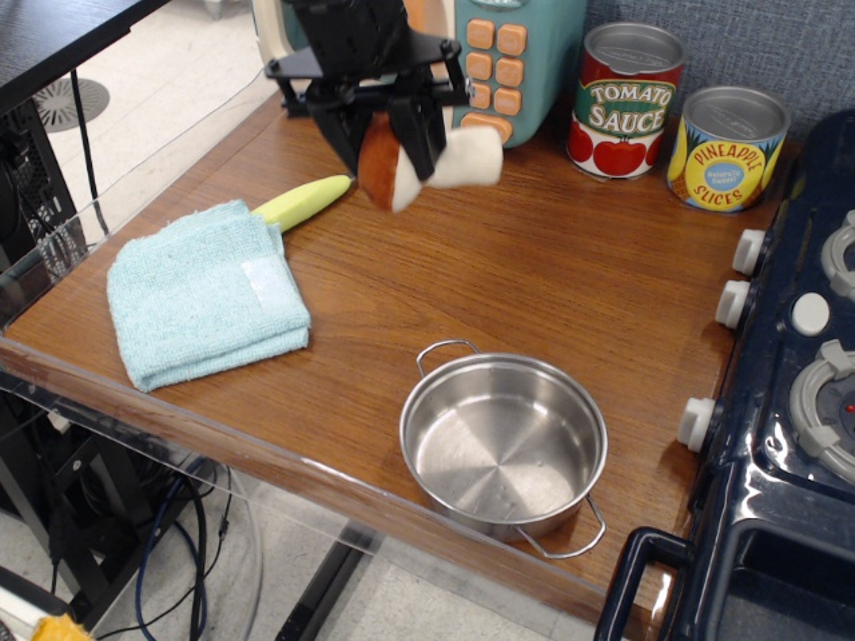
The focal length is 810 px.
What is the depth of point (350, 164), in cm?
41.7
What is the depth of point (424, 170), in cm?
40.3
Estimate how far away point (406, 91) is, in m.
0.372
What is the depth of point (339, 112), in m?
0.392
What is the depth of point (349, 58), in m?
0.362
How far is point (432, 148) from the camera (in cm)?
39.4
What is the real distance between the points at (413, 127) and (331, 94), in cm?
4.6
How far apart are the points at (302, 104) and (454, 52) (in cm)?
9.1
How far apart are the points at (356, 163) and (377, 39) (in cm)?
7.0
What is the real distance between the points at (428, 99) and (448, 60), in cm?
2.7
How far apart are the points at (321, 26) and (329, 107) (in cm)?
4.5
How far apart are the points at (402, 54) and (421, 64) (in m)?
0.014
